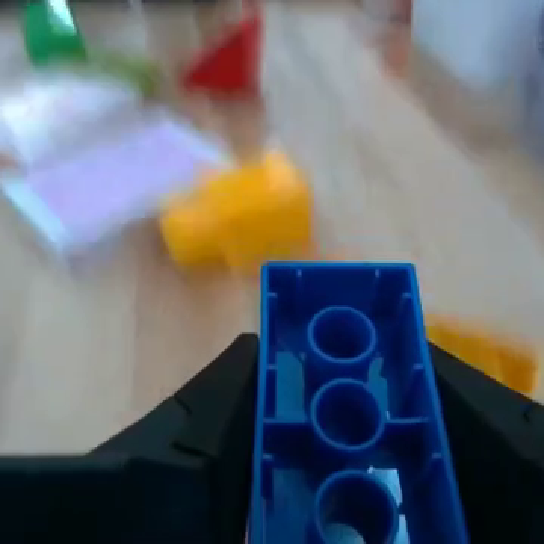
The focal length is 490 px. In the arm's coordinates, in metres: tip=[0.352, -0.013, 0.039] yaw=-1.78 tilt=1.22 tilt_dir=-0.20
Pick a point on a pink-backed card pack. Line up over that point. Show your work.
Pink-backed card pack: at (80, 197)
Where the gripper would land: (339, 359)
Error right in the image ≈ -0.104 m
Error up in the image ≈ 0.114 m
Image right, in the arm's axes = (cos(yaw), sin(yaw)) = (cos(-1.78), sin(-1.78)) = (-0.208, -0.978)
Image up, in the arm's axes = (-sin(yaw), cos(yaw)) = (0.978, -0.208)
Move = error right * image right + error up * image up = -0.104 * (-0.208, -0.978) + 0.114 * (0.978, -0.208) = (0.133, 0.078) m
New position = tip + move = (0.352, -0.013) + (0.133, 0.078) = (0.485, 0.065) m
Length of the move = sqrt(0.133^2 + 0.078^2) = 0.154 m
Lined up to begin with (within 0.02 m)? 0.154 >= 0.02, so no
